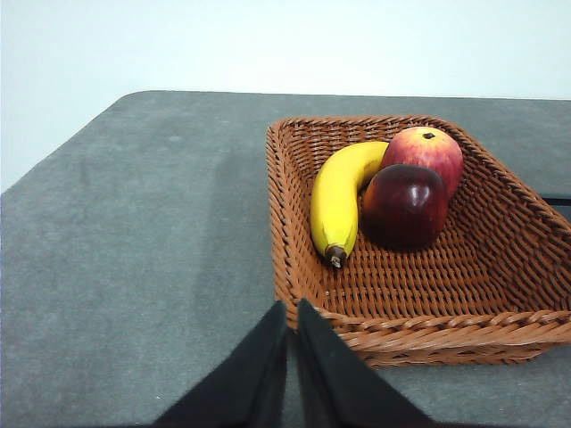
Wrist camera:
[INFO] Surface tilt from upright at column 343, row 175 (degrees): 70°
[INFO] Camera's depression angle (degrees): 33°
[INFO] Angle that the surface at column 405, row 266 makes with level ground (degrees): 1°
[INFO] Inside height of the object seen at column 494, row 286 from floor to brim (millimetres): 51 mm
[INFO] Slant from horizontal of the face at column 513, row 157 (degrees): 0°
